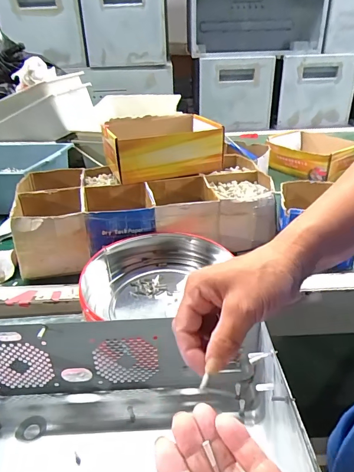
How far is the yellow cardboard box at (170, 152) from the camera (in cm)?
80.2
